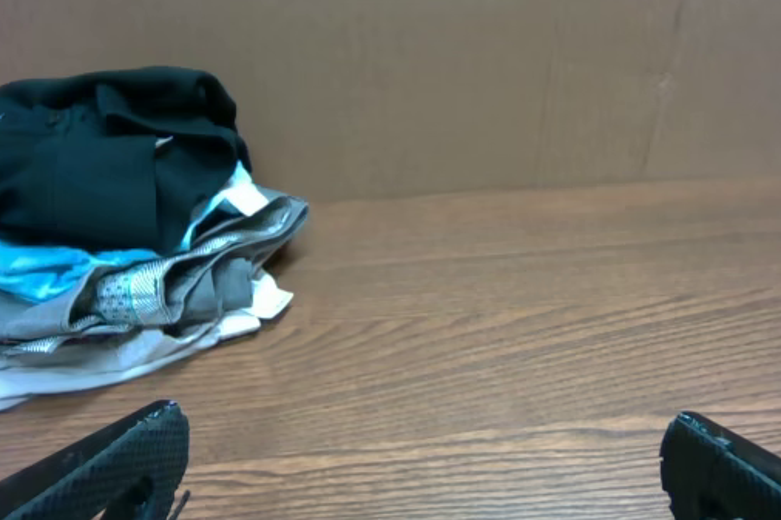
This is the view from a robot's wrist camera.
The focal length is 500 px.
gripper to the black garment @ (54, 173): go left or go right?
Left.
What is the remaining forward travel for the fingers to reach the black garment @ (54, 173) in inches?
8.8 in.
